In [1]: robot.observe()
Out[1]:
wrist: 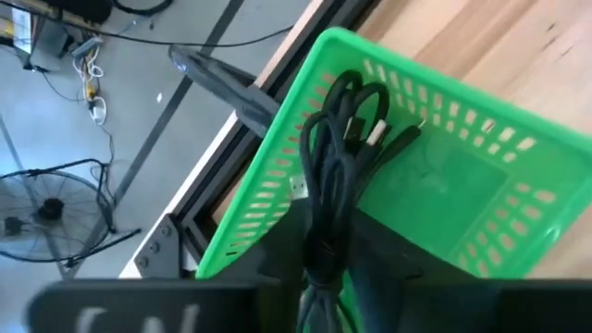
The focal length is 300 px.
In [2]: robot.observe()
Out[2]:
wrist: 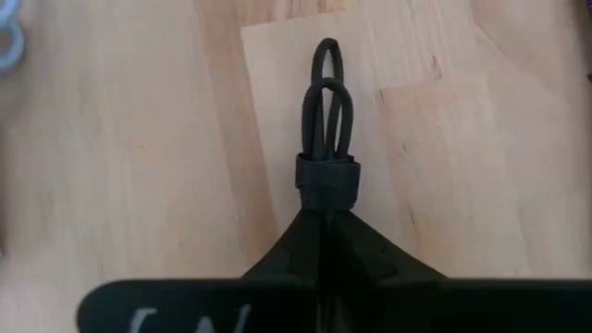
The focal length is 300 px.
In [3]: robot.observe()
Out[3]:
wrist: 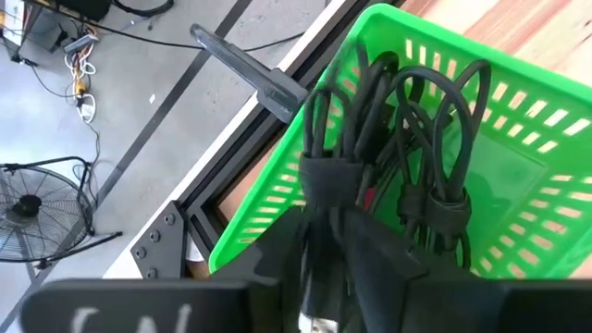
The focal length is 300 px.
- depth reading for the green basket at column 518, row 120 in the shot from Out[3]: 5 inches
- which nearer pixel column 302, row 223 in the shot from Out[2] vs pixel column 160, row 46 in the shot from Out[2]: pixel column 302, row 223 in the shot from Out[2]
